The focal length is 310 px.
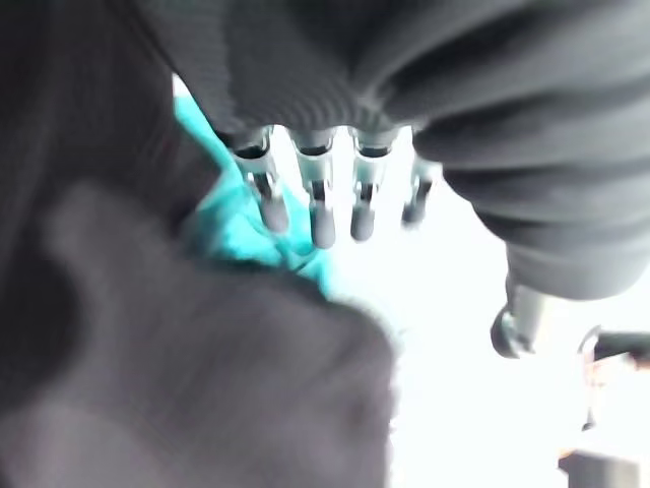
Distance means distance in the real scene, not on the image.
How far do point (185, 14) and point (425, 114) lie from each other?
5.8cm

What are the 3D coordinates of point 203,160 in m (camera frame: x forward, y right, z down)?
(0.207, -0.088, -0.063)

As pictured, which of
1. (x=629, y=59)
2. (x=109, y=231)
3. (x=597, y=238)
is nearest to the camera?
(x=629, y=59)

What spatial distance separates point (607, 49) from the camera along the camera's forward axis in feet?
0.164

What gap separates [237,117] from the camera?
101mm

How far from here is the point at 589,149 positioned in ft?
0.213

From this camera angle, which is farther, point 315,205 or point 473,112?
point 315,205

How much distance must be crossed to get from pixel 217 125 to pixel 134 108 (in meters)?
0.121

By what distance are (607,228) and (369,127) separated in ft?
0.236

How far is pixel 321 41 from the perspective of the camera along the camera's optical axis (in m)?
0.068

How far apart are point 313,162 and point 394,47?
0.268 ft

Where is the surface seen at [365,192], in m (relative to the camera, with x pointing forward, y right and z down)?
(0.159, 0.016, -0.032)

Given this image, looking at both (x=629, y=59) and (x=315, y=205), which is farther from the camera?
(x=315, y=205)

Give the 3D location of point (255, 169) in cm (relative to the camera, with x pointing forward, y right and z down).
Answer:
(13.6, -3.5, -3.7)

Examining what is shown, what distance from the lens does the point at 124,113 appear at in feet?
0.596

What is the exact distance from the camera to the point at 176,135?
0.594 feet

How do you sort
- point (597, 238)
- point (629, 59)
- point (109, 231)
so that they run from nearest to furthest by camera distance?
1. point (629, 59)
2. point (597, 238)
3. point (109, 231)

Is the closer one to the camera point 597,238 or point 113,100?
point 597,238

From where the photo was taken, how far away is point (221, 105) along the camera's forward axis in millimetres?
97

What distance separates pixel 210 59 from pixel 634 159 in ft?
0.328

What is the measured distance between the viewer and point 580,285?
102 millimetres

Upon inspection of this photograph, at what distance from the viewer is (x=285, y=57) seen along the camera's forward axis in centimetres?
7.4

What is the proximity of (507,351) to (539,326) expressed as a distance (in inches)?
1.22
